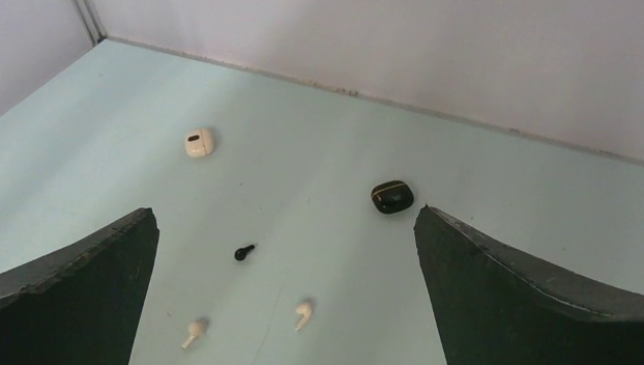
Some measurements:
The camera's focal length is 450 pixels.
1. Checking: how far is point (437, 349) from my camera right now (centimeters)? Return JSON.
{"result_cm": 48.9}
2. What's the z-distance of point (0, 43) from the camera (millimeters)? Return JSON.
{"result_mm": 807}
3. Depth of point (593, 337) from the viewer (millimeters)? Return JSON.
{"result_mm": 68}
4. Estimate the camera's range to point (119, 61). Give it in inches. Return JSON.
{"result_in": 34.9}
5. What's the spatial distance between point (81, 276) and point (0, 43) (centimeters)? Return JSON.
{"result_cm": 96.4}
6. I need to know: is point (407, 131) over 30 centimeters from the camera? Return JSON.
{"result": true}
